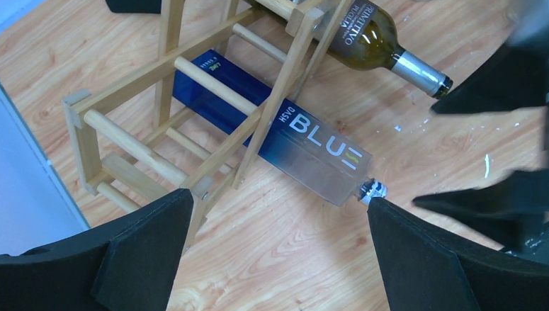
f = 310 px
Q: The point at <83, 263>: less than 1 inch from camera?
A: No.
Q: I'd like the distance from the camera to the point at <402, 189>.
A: About 17.3 inches.
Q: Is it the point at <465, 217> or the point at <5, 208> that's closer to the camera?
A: The point at <465, 217>.
